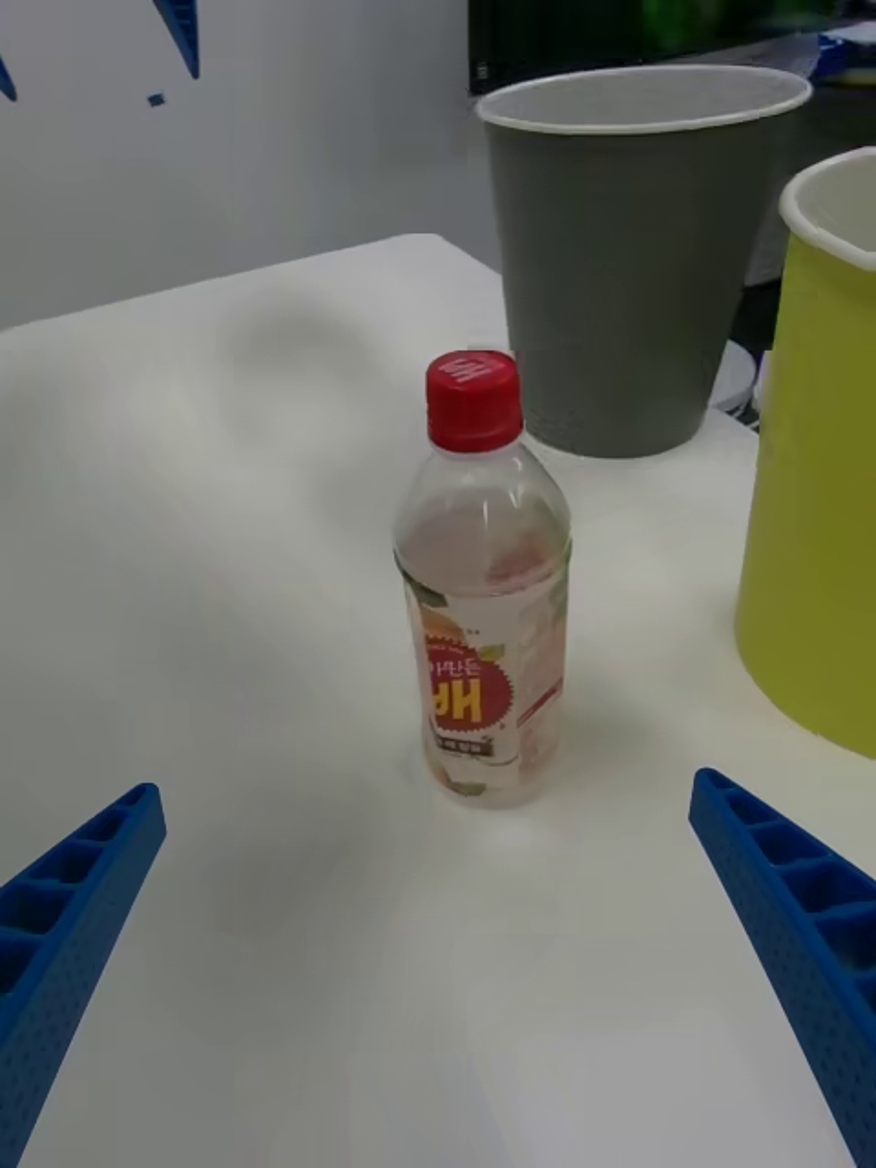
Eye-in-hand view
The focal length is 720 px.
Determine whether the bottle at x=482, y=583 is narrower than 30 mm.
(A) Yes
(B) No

B

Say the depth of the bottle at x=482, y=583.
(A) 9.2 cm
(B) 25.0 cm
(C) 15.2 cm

B

